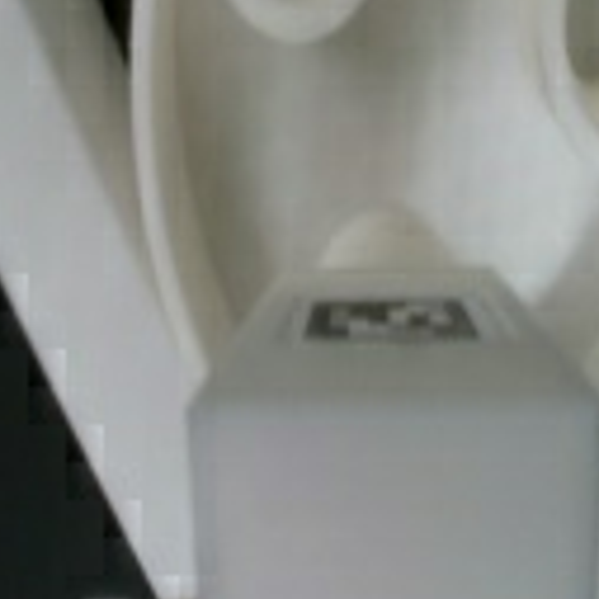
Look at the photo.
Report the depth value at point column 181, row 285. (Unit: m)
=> roughly 0.131m
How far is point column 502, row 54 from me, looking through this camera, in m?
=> roughly 0.141m
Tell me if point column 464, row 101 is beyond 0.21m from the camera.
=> no
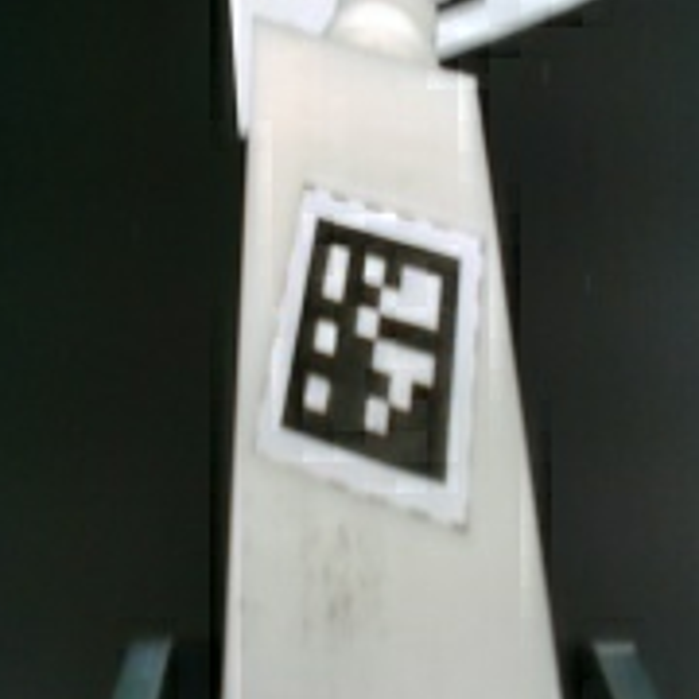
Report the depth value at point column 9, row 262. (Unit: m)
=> roughly 0.233m
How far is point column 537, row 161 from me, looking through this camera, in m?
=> roughly 0.218m
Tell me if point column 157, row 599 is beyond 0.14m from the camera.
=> yes
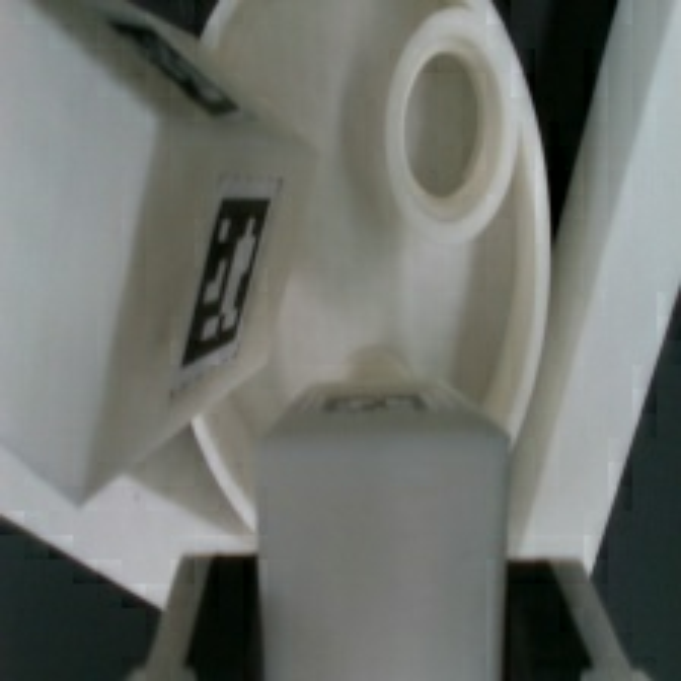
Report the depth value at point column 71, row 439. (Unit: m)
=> roughly 0.072m
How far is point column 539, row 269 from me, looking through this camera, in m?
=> roughly 0.134m
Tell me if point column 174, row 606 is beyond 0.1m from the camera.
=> no
